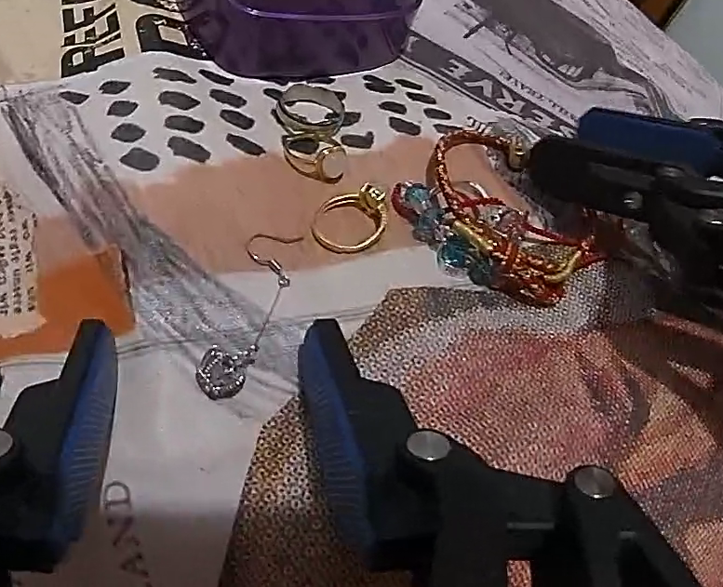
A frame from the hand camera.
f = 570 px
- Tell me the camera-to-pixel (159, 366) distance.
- 118 millimeters.
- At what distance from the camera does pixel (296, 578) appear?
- 103 millimeters.
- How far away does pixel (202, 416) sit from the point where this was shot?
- 116 millimeters.
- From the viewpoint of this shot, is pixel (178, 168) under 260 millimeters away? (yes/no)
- Yes.
